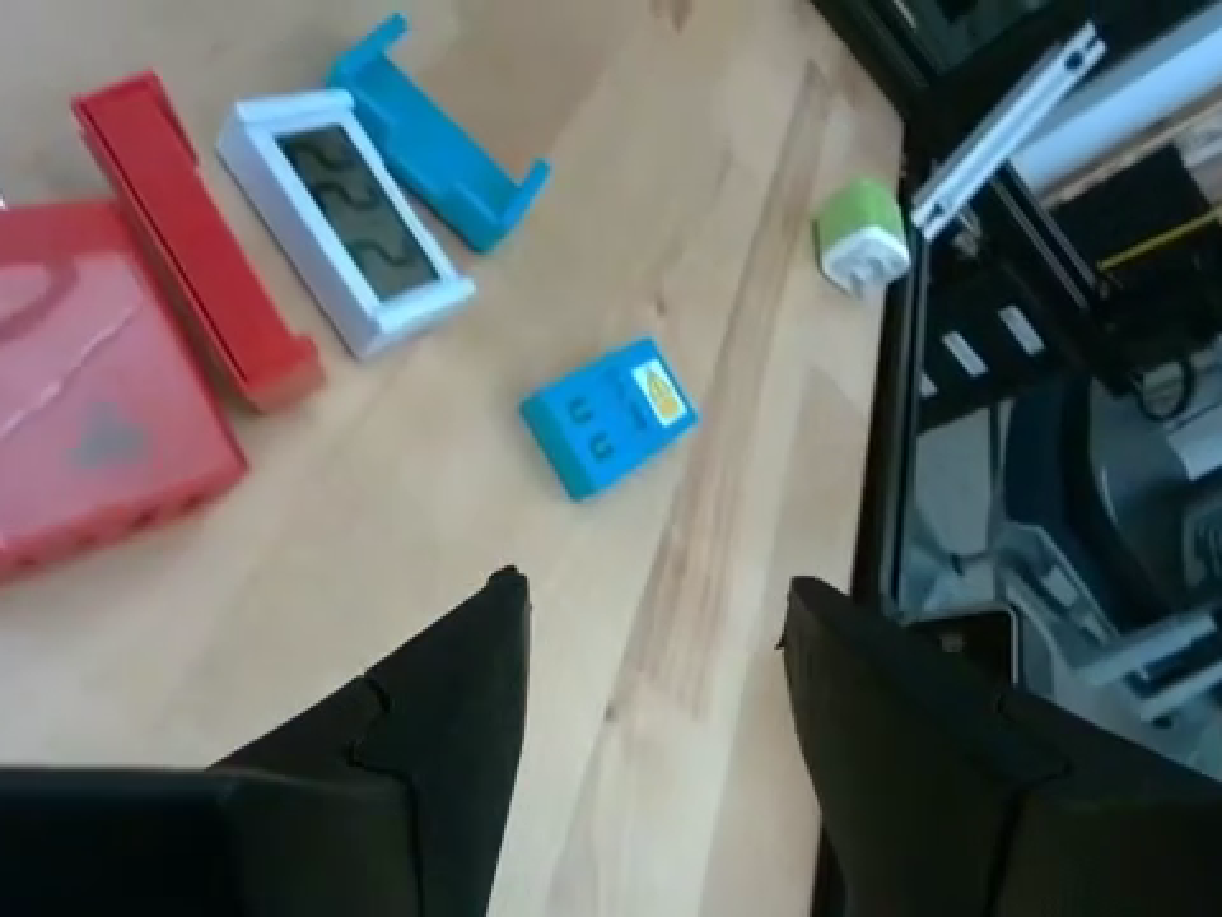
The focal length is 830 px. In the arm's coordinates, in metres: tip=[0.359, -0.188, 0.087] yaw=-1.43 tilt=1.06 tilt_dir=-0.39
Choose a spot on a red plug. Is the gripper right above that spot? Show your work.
Red plug: at (24, 419)
Going straight down, the gripper lands at: (328, 722)
Error right in the picture: about -0.070 m
Error up in the picture: about 0.032 m
Picture right, in the arm's axes = (cos(yaw), sin(yaw)) = (cos(-1.43), sin(-1.43)) = (0.140, -0.990)
Picture up, in the arm's axes = (-sin(yaw), cos(yaw)) = (0.990, 0.140)
Move = error right * picture right + error up * picture up = -0.070 * (0.140, -0.990) + 0.032 * (0.990, 0.140) = (0.022, 0.074) m
Goal = tip + move = (0.359, -0.188) + (0.022, 0.074) = (0.381, -0.114) m
Length of the move = sqrt(0.022^2 + 0.074^2) = 0.077 m
Lined up (within 0.02 m)? 0.077 >= 0.02, so no
